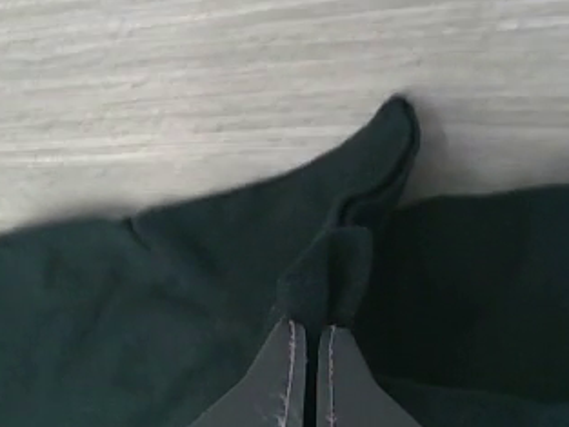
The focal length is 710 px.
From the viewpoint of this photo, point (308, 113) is 0.249 metres away.
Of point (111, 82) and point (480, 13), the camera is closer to point (480, 13).
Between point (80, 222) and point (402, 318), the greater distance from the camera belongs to point (80, 222).
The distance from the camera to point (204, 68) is 0.264 metres.
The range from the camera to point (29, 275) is 0.302 metres.
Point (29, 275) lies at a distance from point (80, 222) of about 0.035 metres.
